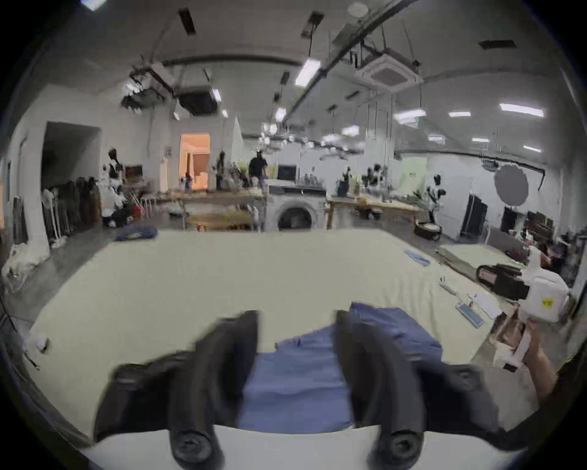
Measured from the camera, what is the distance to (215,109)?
4.629 m

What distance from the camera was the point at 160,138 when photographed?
397.0 cm

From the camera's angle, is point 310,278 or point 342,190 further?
point 342,190

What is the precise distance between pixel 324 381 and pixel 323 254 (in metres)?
0.652

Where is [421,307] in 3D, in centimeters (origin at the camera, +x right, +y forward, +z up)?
(48.5, 50.8, -27.2)

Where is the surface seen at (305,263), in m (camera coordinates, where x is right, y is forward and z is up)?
(0.055, 0.781, -0.129)

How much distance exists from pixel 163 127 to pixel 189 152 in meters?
1.396

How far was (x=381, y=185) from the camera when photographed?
13.863ft

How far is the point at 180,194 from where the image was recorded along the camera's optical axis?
1.412 metres

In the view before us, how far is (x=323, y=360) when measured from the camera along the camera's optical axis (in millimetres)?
336

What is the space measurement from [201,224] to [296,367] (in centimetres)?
160.1

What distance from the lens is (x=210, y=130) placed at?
4.983m

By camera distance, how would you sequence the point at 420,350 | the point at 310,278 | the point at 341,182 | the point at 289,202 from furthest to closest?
the point at 341,182
the point at 289,202
the point at 310,278
the point at 420,350

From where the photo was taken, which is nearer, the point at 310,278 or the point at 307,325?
the point at 307,325

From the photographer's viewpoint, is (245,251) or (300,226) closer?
(245,251)

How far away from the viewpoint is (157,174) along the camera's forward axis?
4297 millimetres

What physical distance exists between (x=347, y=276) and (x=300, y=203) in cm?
107.4

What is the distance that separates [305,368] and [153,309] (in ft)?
1.491

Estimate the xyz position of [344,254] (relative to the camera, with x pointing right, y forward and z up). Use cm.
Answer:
(27.2, 90.7, -10.2)

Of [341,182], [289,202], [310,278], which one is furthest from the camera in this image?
[341,182]

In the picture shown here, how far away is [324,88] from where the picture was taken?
594.2cm

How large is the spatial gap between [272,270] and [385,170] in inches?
284.74

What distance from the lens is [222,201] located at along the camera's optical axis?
153.2 cm
